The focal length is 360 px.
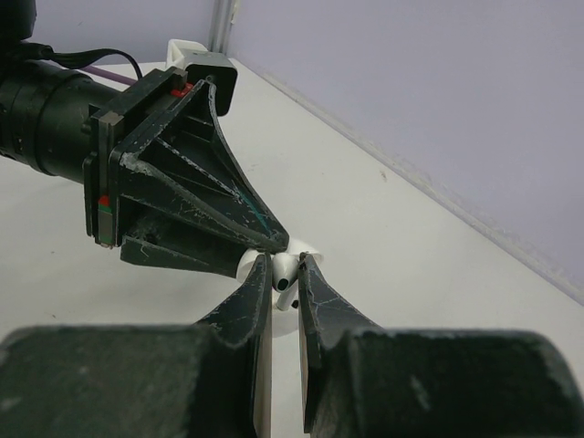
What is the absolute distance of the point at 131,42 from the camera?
2.176ft

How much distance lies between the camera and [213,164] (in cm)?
18.9

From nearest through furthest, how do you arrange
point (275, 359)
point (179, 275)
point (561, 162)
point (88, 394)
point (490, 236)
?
point (88, 394) → point (275, 359) → point (179, 275) → point (561, 162) → point (490, 236)

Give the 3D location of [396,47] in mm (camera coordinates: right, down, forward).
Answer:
(169, -278, 571)

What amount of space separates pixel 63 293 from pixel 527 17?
0.611 metres

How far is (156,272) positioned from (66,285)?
0.075 m

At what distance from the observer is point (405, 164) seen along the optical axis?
0.635m

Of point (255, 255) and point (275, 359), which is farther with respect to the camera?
point (275, 359)

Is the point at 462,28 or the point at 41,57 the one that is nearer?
the point at 41,57

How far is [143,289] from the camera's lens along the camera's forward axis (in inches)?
12.87

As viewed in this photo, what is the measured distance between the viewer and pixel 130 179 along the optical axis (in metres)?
0.153

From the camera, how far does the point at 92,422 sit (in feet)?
0.095

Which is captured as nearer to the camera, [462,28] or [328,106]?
[462,28]

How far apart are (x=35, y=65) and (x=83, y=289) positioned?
0.197m

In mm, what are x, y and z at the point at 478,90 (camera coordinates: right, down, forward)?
(274, -190, 517)

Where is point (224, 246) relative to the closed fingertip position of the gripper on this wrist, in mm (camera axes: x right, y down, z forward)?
(-33, -3, 32)

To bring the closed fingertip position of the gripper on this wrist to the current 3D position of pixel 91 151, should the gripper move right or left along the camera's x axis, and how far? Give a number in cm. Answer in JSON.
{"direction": "left", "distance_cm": 8.6}

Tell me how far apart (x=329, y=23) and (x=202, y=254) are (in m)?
0.591

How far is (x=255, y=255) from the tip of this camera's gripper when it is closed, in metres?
0.025

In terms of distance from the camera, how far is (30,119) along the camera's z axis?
6.68 inches

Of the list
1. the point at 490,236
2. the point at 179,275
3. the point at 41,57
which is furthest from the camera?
the point at 490,236

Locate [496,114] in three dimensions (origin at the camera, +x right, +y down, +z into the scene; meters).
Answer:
(0.299, -0.154, 0.514)

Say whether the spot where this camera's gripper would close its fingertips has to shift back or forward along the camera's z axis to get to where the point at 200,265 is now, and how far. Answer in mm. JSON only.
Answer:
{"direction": "forward", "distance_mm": 32}

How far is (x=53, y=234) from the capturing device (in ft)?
1.112

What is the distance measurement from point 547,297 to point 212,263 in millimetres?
542

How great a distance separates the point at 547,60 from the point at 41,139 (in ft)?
1.834

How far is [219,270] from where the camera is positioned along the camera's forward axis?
7.15 inches
